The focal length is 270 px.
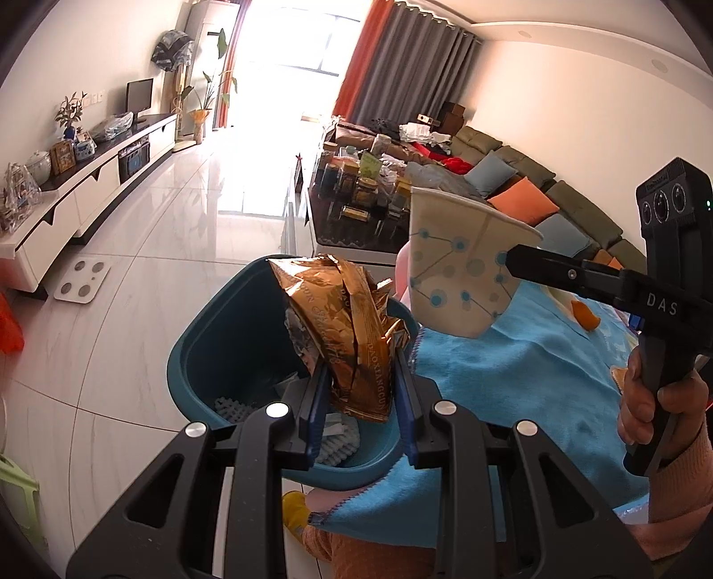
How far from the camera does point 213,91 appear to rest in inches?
80.13

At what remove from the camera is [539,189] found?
169.3cm

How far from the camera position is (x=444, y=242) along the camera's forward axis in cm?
16.0

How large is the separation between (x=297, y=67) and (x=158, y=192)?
2499 mm

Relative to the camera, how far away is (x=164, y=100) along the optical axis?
1.64 metres

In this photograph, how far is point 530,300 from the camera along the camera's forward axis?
26.7 centimetres

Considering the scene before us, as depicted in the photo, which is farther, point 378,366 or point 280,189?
point 280,189

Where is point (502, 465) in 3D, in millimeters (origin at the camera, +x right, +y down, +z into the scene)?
(43, 54, 61)

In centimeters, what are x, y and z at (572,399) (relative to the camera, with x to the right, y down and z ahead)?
(18.4, 9.7, 16.8)

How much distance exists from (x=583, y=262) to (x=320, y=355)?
15.7 cm

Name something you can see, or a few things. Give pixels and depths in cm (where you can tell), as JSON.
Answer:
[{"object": "scale", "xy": [83, 281]}, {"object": "cup", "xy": [459, 285], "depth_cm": 16.6}, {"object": "blue cloth", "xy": [513, 401], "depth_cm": 14.8}, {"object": "snack bag", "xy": [622, 377]}, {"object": "orange peel", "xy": [584, 314]}, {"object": "crumpled gold snack wrapper", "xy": [343, 330], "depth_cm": 11.0}]

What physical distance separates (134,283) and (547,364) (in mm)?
1297

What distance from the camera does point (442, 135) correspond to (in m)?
2.57

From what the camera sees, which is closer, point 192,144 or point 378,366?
point 378,366

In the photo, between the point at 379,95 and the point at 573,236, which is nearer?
the point at 573,236

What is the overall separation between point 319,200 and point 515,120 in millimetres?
2378

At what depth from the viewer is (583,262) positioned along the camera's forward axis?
0.12 m

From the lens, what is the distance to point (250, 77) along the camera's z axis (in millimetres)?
2469
